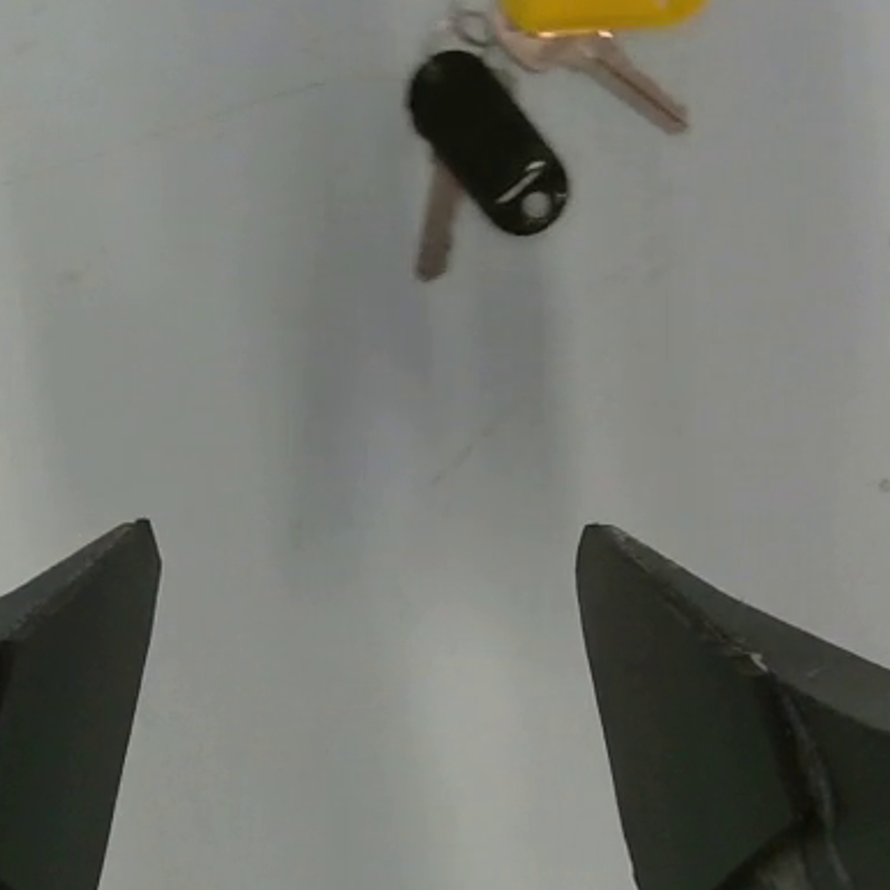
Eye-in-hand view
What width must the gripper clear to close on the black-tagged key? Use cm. approximately 2.3 cm
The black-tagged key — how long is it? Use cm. approximately 5.2 cm
